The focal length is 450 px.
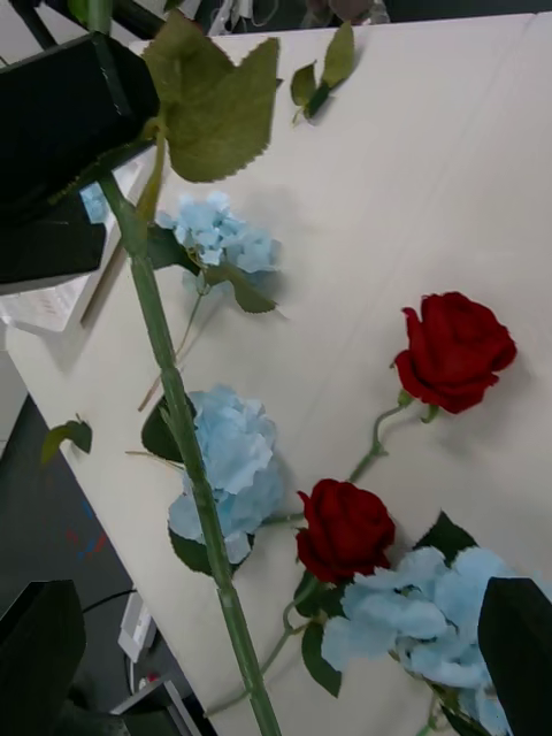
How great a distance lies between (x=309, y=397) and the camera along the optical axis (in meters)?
0.456

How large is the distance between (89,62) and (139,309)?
1.981ft

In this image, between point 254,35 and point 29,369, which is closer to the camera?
point 254,35

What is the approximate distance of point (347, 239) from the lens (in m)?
0.464

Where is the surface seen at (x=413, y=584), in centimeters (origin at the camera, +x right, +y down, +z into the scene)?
(9.3, 14.0, 29.2)

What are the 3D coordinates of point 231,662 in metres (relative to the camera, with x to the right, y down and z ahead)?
(-0.039, 0.295, 0.450)

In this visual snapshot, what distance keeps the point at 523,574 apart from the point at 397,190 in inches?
13.60

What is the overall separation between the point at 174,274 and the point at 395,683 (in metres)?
0.546

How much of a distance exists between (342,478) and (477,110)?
1.156ft

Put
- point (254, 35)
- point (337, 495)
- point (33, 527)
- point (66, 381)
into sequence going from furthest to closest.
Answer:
point (33, 527) → point (66, 381) → point (254, 35) → point (337, 495)

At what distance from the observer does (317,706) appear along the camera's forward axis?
1.257ft

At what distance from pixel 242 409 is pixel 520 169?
332 mm

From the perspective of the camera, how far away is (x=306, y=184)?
0.520 m

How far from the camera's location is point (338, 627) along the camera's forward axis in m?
0.293

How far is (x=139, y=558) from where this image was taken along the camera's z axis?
57.9cm

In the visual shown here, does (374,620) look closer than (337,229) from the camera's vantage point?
Yes

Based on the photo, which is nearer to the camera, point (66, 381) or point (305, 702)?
point (305, 702)

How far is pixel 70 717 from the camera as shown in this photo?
57.9cm

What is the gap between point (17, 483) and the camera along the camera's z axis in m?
2.564

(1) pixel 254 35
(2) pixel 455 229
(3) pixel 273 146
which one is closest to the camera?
(2) pixel 455 229

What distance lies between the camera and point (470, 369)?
0.310 metres

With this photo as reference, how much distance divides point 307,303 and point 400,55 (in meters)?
0.276

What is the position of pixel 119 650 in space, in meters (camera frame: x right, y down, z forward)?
(-0.577, 1.075, 1.711)
